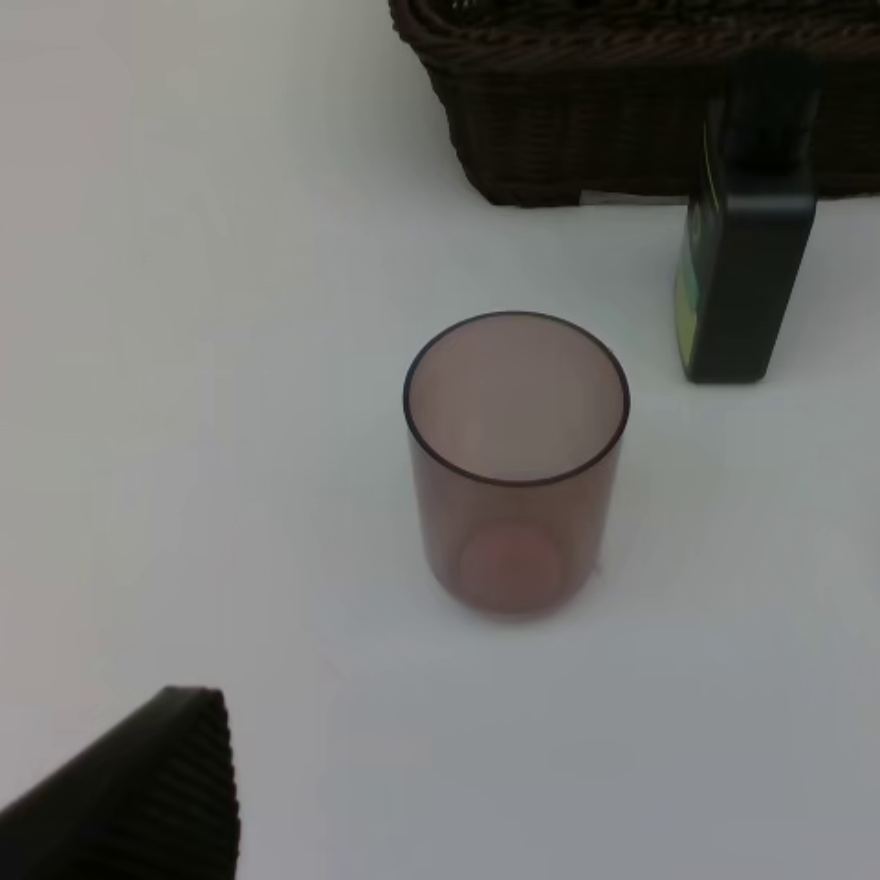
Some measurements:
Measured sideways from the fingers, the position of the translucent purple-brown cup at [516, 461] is 0.7 inches left.
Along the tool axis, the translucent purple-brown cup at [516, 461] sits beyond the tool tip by 10.9 inches.
